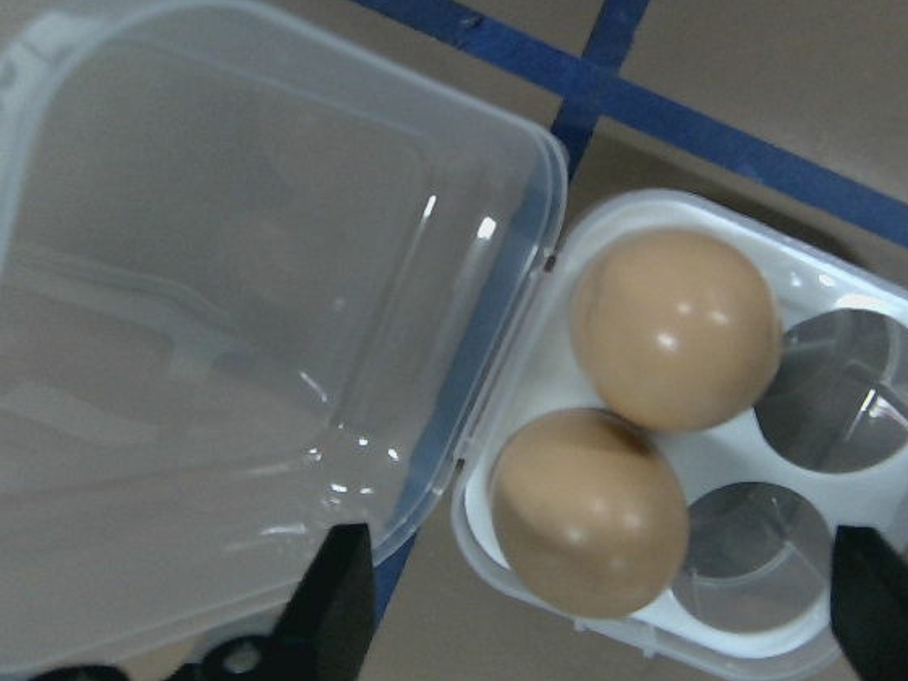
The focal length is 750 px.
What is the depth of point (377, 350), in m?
0.200
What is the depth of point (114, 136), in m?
0.183
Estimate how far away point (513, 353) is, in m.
0.167
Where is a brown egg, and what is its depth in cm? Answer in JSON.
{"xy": [591, 523], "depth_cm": 14.6}
